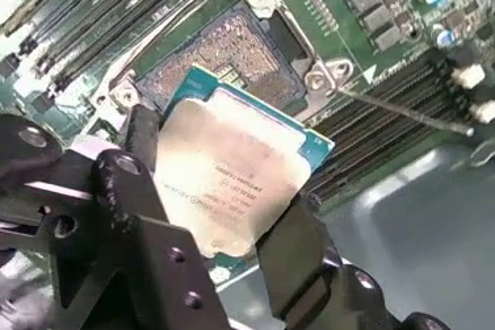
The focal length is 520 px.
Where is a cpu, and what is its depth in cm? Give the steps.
Pixel: (240, 171)
Edges: (159, 135), (285, 207)
Size in the image = √((285 − 159)² + (207 − 135)²) = 145 px
Real size ≈ 4.1 cm
Distance = focal length × real size / size in the image = 520 × 4.1 / 145 = 14.7 cm
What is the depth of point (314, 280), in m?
0.13
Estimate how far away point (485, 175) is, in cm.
22.9
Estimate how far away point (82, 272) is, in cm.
10.7
